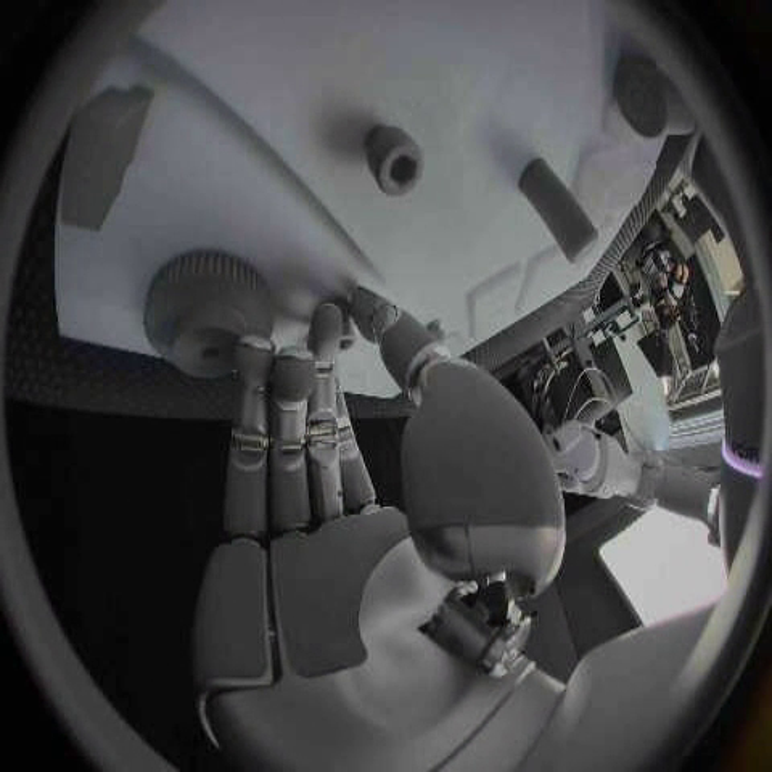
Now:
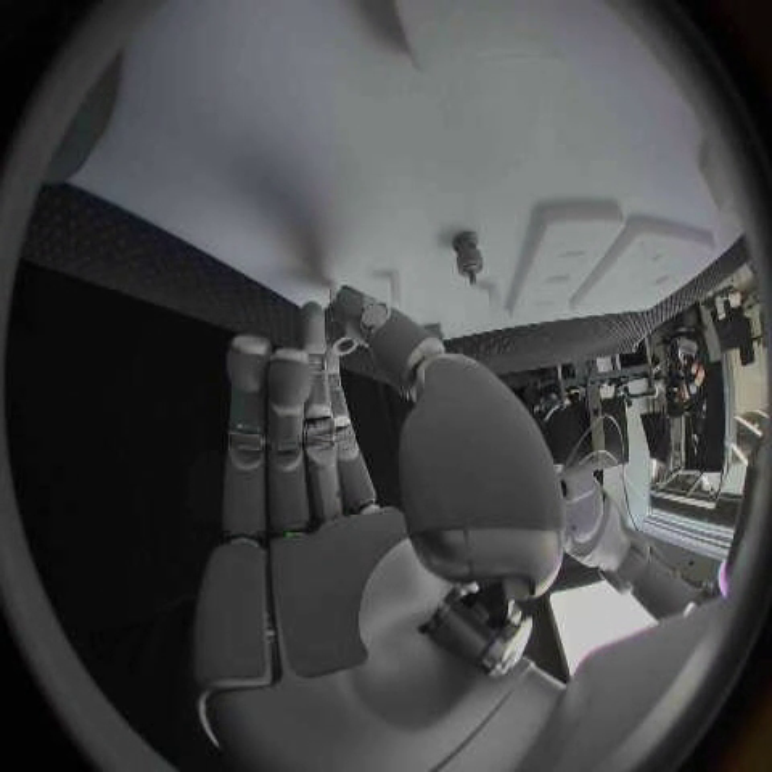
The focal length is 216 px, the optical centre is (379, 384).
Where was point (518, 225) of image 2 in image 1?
[461, 304]
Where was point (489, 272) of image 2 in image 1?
[452, 328]
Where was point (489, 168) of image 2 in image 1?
[437, 295]
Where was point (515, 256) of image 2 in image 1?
[465, 314]
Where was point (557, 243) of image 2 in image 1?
[487, 301]
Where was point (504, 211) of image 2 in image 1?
[450, 303]
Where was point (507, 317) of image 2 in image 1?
[475, 340]
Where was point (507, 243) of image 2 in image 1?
[457, 313]
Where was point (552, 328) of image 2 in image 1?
[515, 327]
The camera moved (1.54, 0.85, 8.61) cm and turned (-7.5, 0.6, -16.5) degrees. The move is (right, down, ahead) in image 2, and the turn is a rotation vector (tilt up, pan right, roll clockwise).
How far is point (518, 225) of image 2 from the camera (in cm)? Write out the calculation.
Same point in image 1: (461, 304)
Lens distortion: too large to triangulate
Estimated depth ≈ 8.8 cm
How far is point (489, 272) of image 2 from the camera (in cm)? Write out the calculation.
Same point in image 1: (452, 328)
Lens distortion: too large to triangulate
Estimated depth ≈ 12.9 cm
